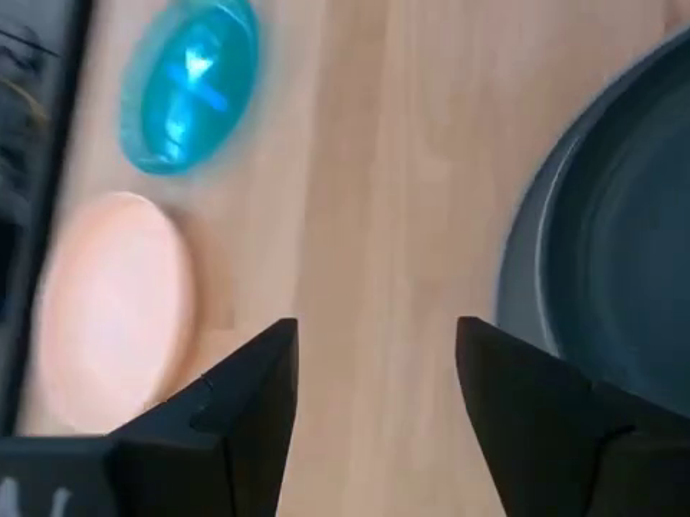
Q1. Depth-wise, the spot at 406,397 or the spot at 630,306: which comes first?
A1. spot at 630,306

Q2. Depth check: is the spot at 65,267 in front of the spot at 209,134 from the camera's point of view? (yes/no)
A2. no

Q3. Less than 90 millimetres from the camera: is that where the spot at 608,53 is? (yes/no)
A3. no

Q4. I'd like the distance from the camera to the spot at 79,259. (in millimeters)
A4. 408

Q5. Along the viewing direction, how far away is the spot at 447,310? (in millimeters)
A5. 234

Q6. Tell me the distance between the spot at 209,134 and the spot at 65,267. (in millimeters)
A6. 198

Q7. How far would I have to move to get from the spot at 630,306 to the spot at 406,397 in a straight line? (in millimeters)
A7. 110

